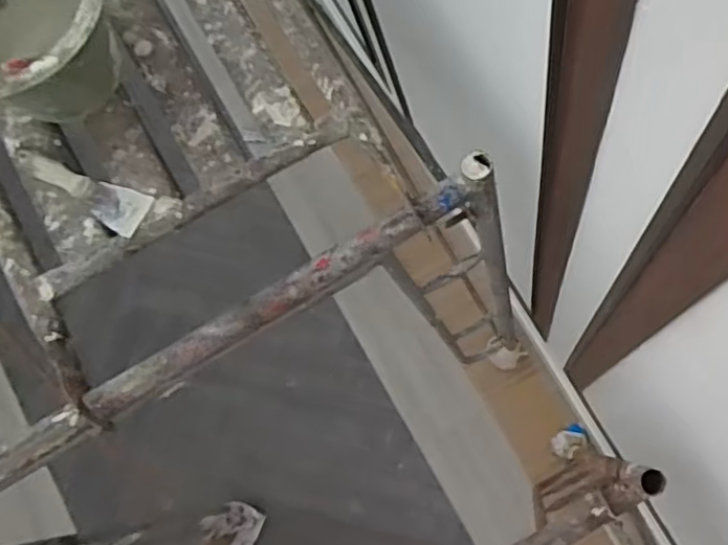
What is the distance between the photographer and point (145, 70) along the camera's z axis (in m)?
1.076

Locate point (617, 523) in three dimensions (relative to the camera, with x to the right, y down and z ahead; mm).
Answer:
(382, 380, 980)

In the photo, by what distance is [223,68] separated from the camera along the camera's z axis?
1.048 meters

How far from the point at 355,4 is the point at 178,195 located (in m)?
1.414

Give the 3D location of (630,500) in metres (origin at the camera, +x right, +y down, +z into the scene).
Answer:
(0.404, 0.348, 0.984)

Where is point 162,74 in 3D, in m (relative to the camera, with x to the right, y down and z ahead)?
(-0.270, -0.278, 1.069)

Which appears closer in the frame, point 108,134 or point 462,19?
point 108,134

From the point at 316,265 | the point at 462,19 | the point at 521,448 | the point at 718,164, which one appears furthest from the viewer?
the point at 521,448

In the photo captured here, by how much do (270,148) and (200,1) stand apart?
0.860ft

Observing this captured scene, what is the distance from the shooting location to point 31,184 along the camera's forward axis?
1040 mm

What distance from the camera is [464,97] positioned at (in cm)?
173.3

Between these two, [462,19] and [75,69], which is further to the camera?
[462,19]

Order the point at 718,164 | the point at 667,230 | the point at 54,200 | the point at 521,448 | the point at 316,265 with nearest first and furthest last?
the point at 718,164, the point at 667,230, the point at 316,265, the point at 54,200, the point at 521,448

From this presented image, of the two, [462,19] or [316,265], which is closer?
[316,265]

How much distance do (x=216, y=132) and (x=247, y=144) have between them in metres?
0.056

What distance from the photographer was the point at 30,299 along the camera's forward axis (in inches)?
39.40

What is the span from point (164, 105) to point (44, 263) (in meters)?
0.277

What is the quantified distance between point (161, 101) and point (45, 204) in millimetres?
205

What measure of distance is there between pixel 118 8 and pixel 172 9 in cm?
8.3

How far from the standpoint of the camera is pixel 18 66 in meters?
0.898

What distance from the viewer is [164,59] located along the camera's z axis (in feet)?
3.531

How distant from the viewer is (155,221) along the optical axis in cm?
100.2

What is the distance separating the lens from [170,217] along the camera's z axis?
1004 millimetres
